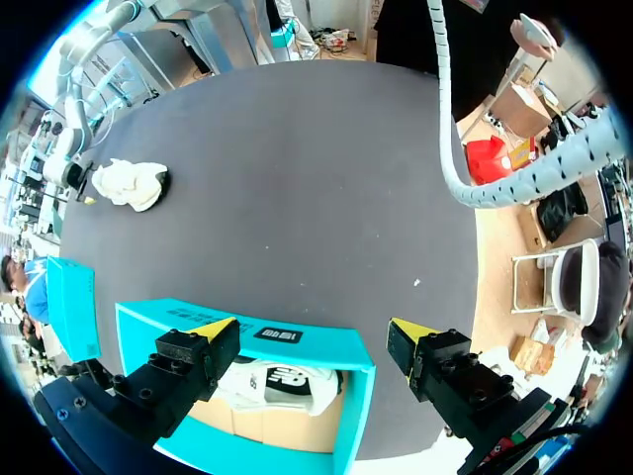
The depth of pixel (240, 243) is 13.6 inches.
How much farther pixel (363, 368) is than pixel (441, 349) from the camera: 4.4 inches.
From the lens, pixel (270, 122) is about 15.1 inches away.
